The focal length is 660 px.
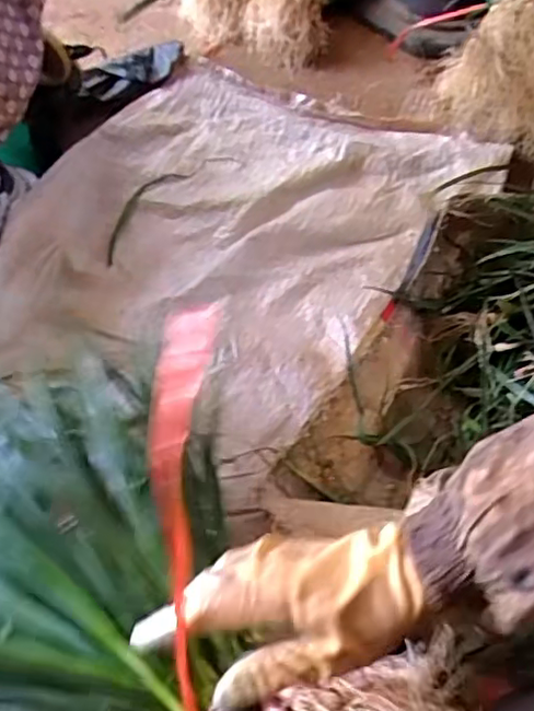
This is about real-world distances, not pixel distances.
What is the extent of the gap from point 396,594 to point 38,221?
64.6cm

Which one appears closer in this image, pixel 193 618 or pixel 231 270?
pixel 193 618

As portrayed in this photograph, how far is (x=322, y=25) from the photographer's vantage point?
0.981 meters

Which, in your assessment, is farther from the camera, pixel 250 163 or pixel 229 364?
pixel 250 163

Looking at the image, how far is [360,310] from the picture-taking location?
79.7 centimetres

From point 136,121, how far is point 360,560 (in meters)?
0.788

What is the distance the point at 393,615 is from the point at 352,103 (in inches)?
32.23

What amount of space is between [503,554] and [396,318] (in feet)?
1.294

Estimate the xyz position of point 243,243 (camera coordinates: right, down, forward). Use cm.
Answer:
(-2.9, -14.6, 85.9)

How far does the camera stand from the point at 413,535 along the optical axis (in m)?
0.357

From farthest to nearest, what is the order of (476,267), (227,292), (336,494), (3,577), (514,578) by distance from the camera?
(227,292)
(476,267)
(336,494)
(3,577)
(514,578)

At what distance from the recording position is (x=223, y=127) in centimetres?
96.3

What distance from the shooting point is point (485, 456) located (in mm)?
361

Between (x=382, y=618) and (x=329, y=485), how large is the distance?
31.3 cm

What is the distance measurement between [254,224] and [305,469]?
360 millimetres

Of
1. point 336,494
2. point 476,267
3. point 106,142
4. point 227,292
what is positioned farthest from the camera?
point 106,142

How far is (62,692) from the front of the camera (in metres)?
0.436

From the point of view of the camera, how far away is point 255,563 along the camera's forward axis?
375 millimetres

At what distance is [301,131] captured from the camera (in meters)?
0.950

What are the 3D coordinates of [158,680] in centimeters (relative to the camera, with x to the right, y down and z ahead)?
(-6.7, 20.5, 43.1)

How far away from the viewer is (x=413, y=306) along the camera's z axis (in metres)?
0.708

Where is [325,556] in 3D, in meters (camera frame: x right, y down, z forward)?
(0.033, 0.109, 0.364)
